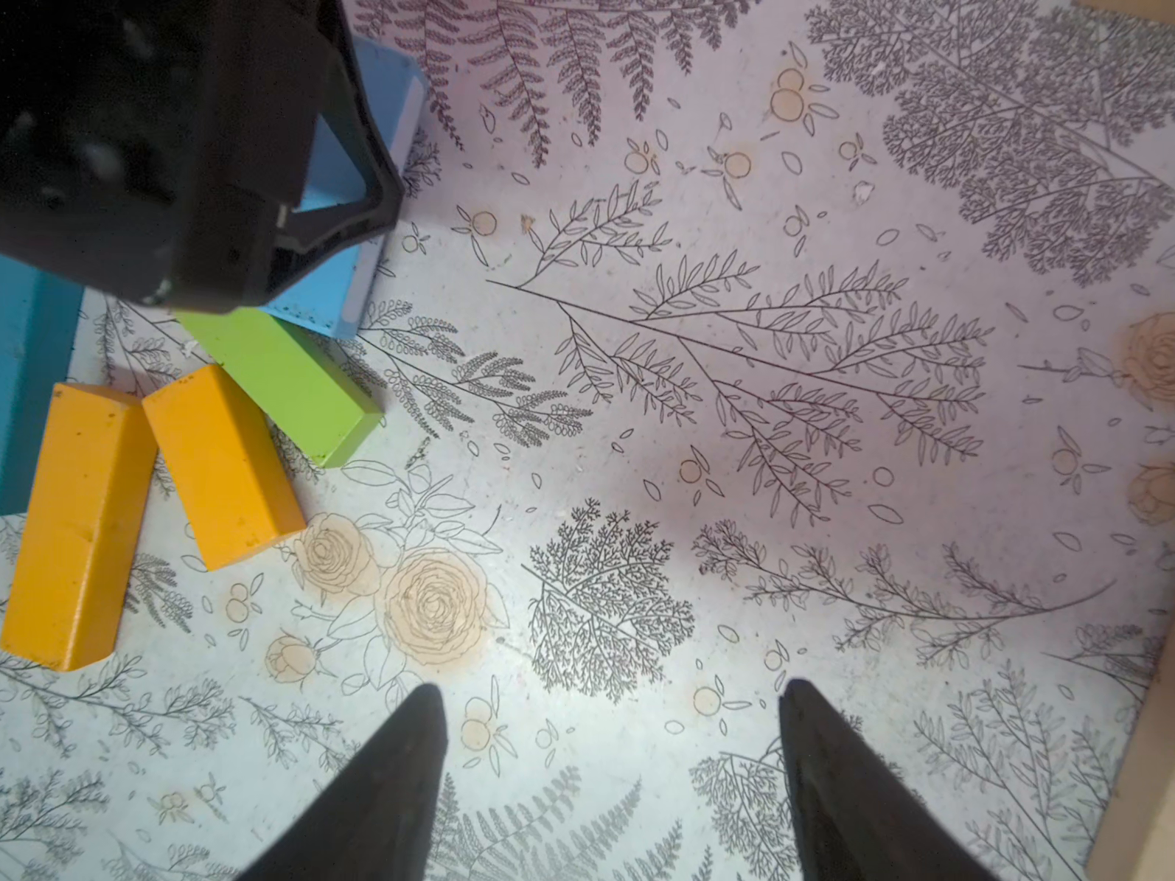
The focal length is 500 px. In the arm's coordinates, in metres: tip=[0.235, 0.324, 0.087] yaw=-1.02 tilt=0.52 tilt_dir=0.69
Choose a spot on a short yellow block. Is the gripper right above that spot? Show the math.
Short yellow block: pixel (99, 447)
Spot straight below the gripper: (631, 606)
Error right in the image ≈ -0.183 m
Error up in the image ≈ 0.050 m
Image right, in the arm's axes = (cos(yaw), sin(yaw)) = (cos(-1.02), sin(-1.02)) = (0.523, -0.852)
Image up, in the arm's axes = (-sin(yaw), cos(yaw)) = (0.852, 0.523)
Move = error right × image right + error up × image up = -0.183 × (0.523, -0.852) + 0.050 × (0.852, 0.523) = (-0.053, 0.182) m
Target = tip + move = (0.235, 0.324) + (-0.053, 0.182) = (0.182, 0.506) m
Distance to move = √((-0.053)² + 0.182²) = 0.190 m
Lined up (within 0.02 m)? 0.190 ≥ 0.02, so no
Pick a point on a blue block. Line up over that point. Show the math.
Blue block: pixel (21, 370)
Spot straight below the gripper: (631, 606)
Error right in the image ≈ -0.213 m
Error up in the image ≈ 0.075 m
Image right, in the arm's axes = (cos(yaw), sin(yaw)) = (cos(-1.02), sin(-1.02)) = (0.523, -0.852)
Image up, in the arm's axes = (-sin(yaw), cos(yaw)) = (0.852, 0.523)
Move = error right × image right + error up × image up = -0.213 × (0.523, -0.852) + 0.075 × (0.852, 0.523) = (-0.047, 0.221) m
Target = tip + move = (0.235, 0.324) + (-0.047, 0.221) = (0.188, 0.545) m
Distance to move = √((-0.047)² + 0.221²) = 0.226 m
Already lined up (within 0.02 m)? 0.226 ≥ 0.02, so no
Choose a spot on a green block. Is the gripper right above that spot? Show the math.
Green block: pixel (267, 354)
Spot straight below the gripper: (631, 606)
Error right in the image ≈ -0.122 m
Error up in the image ≈ 0.078 m
Image right, in the arm's axes = (cos(yaw), sin(yaw)) = (cos(-1.02), sin(-1.02)) = (0.523, -0.852)
Image up, in the arm's axes = (-sin(yaw), cos(yaw)) = (0.852, 0.523)
Move = error right × image right + error up × image up = -0.122 × (0.523, -0.852) + 0.078 × (0.852, 0.523) = (0.003, 0.145) m
Target = tip + move = (0.235, 0.324) + (0.003, 0.145) = (0.238, 0.469) m
Distance to move = √(0.003² + 0.145²) = 0.145 m
Lined up (within 0.02 m)? 0.145 ≥ 0.02, so no
